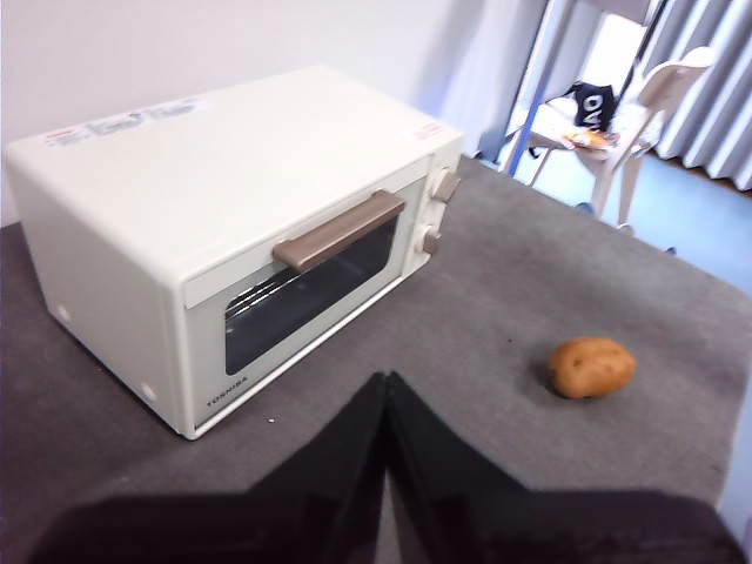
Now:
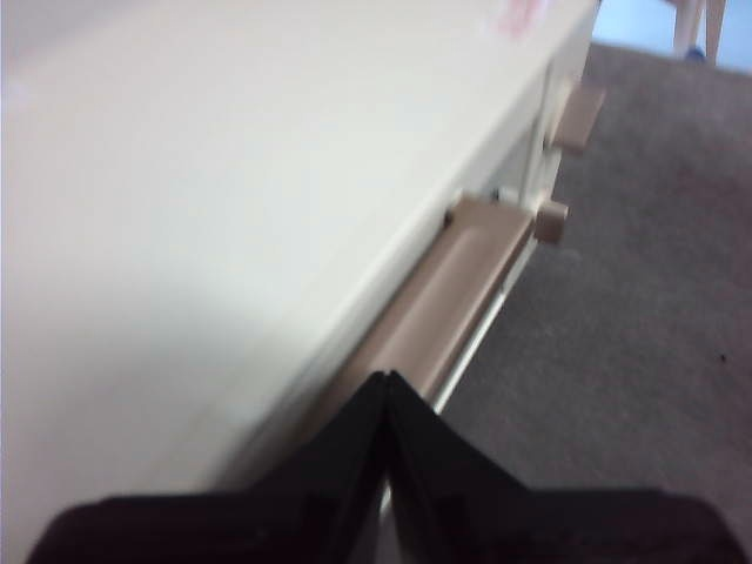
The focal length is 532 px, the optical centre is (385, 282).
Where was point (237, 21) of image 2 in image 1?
[302, 102]
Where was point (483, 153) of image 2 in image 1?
[393, 176]
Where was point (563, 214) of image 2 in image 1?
[438, 237]
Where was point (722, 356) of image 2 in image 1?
[509, 339]
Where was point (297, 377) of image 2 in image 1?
[311, 213]
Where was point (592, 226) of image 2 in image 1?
[463, 266]
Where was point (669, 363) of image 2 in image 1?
[480, 335]
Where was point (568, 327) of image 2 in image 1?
[433, 308]
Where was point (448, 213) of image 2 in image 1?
[374, 191]
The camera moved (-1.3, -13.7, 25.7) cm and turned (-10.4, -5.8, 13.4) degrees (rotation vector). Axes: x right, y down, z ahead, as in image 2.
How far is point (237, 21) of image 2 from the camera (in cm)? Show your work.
Same point in image 1: (302, 102)
Lens distortion: small
With the camera's turn undone = (302, 102) rotated by (10.4, 5.8, -13.4) degrees = (298, 11)
Disparity in x = 298 − 237 = 61 px
Pixels from centre = 298 − 385 = -87 px
Depth = (focal length × move right − pixels from centre × move ahead) / disparity = (532 × (-1.3) − (-87) × 25.7) / 61 = (-691.6 − (-2235.9)) / 61 = 1544.3 / 61 = 25.3 cm
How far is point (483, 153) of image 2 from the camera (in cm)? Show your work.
Same point in image 1: (393, 176)
Lens distortion: small
With the camera's turn undone = (393, 176) rotated by (10.4, 5.8, -13.4) degrees = (411, 65)
Disparity in y = 65 − 153 = -88 px
Pixels from centre = 65 − 282 = -217 px
Depth = (focal length × move down − pixels from centre × move ahead) / disparity = (532 × (-13.7) − (-217) × 25.7) / (-88) = (-7288.4 − (-5576.9)) / (-88) = -1711.5 / (-88) = 19.4 cm
